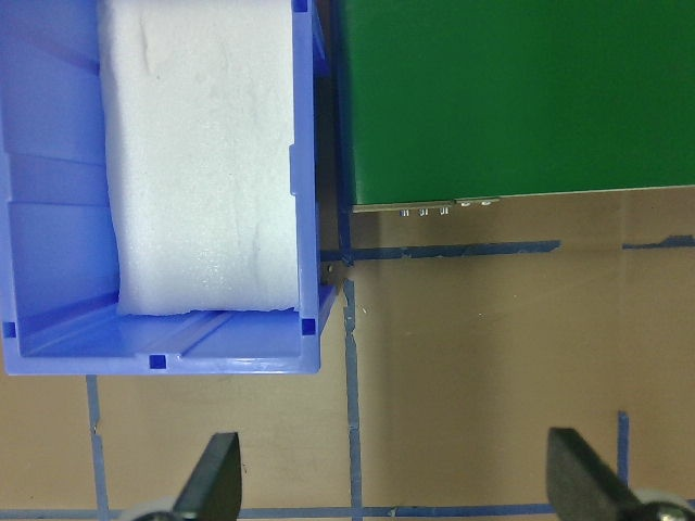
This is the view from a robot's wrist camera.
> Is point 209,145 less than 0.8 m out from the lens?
yes
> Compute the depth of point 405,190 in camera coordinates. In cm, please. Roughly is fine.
36 cm
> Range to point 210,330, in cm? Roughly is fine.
37 cm
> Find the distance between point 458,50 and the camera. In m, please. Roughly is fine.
0.35 m
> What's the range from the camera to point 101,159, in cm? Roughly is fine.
41 cm
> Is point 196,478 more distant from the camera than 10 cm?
yes
